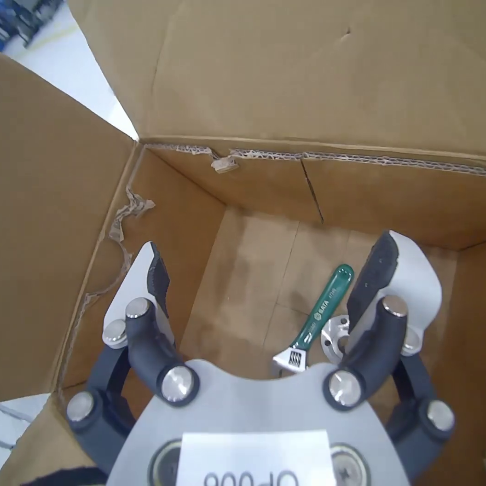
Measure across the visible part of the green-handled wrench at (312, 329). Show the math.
True size: about 13.4 cm
Opposite edges: (284, 369), (353, 272)
Size in pixels = sqrt((353 - 284)^2 + (369 - 272)^2) = 119 px
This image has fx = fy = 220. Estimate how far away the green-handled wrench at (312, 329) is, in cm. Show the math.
Distance from the camera = focal length * true size / size in pixels = 220 * 13.4 / 119 = 24.8 cm
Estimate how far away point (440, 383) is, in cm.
18.0
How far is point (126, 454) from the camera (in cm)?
4.8
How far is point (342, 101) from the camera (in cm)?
9.6
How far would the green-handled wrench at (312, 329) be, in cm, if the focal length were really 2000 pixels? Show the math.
Distance from the camera = focal length * true size / size in pixels = 2000 * 13.4 / 119 = 225.2 cm
